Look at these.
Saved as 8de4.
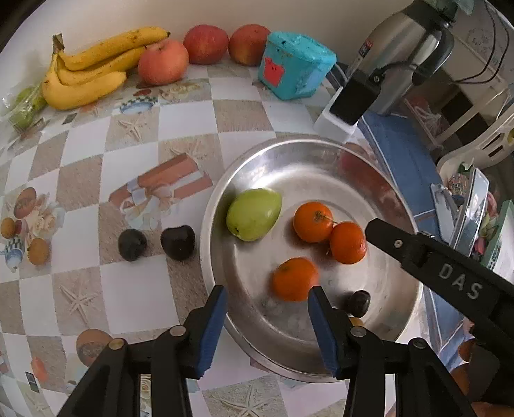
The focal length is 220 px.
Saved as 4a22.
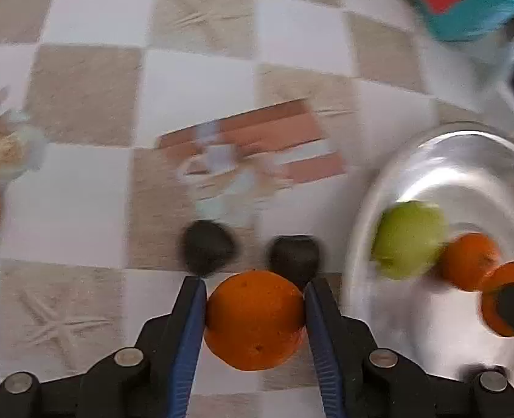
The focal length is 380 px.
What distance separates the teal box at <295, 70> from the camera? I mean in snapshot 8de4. Looks like 0.232 m.
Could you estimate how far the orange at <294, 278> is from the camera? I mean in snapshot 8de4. Somewhere near 0.159 m.
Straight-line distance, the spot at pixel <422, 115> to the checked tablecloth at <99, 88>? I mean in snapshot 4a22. That's roughly 0.214 m.
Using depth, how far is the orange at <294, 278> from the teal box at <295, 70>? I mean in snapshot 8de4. The distance is about 0.246 m.
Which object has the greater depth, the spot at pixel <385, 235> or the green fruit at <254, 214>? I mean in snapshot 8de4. The farther one is the green fruit at <254, 214>.
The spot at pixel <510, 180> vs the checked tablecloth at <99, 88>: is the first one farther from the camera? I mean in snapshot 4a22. Yes
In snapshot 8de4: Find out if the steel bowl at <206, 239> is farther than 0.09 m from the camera Yes
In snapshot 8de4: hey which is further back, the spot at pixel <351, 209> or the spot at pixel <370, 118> The spot at pixel <370, 118> lies farther out.
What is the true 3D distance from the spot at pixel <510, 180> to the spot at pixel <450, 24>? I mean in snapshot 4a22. Roughly 0.137 m.
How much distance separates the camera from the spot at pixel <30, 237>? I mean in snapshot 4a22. That's 0.161 m.
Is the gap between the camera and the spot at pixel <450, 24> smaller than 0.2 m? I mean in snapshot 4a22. No
